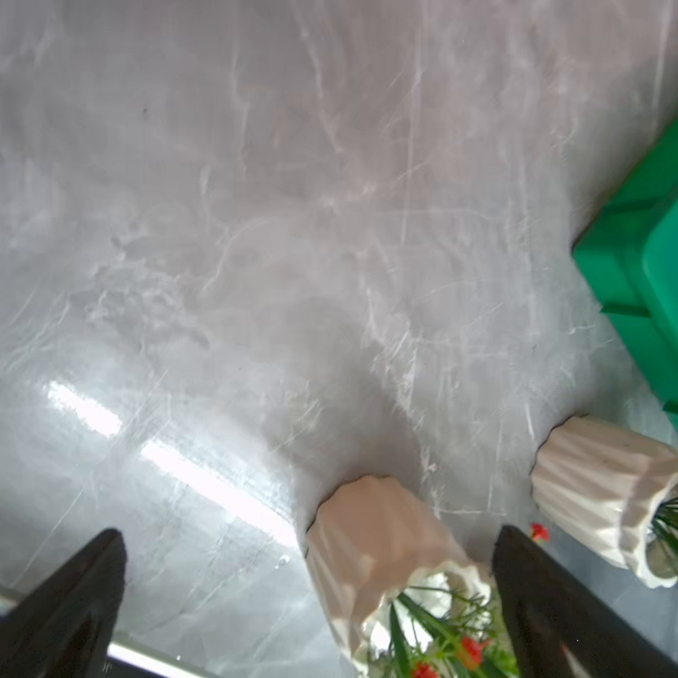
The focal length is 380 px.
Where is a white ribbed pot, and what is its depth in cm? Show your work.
Position in the image: (604, 476)
Edge pixels: (589, 547), (651, 438)
Size in pixels = sqrt((651 - 589)^2 + (547 - 438)^2) = 125 px
Real size: about 8.5 cm
Distance = focal length * real size / size in pixels = 380 * 8.5 / 125 = 25.8 cm
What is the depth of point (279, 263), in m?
0.23
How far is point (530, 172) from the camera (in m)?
0.27
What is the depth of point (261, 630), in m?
0.27
